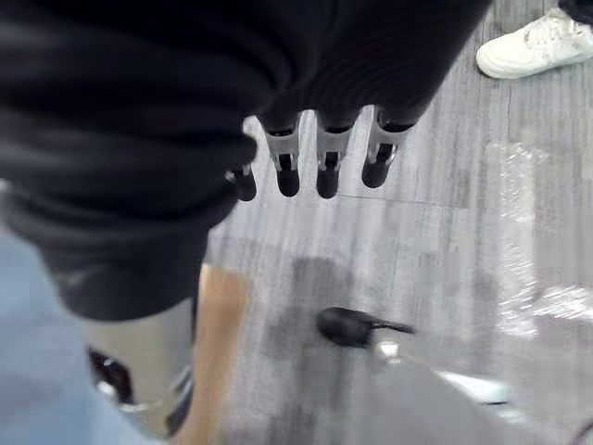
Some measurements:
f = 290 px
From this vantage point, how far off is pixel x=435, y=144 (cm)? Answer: 62 cm from the camera.
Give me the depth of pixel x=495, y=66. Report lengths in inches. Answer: I'd say 24 in.
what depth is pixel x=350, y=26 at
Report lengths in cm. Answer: Around 6 cm.
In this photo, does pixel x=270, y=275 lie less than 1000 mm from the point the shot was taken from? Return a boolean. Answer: True
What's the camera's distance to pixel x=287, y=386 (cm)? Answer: Depth: 59 cm.
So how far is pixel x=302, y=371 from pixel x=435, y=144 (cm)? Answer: ~55 cm
